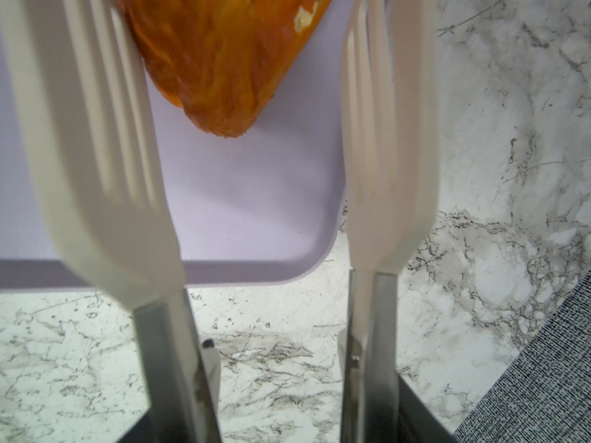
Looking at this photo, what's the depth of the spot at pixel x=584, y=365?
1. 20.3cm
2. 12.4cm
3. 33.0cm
3. 33.0cm
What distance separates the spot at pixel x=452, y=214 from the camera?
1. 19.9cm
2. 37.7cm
1. 19.9cm
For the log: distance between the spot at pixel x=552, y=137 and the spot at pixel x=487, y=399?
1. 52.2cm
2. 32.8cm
2. 32.8cm
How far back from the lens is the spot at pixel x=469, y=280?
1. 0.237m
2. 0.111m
1. 0.237m
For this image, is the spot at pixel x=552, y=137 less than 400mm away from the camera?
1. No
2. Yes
2. Yes
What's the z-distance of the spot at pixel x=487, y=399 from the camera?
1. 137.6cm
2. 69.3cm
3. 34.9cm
3. 34.9cm
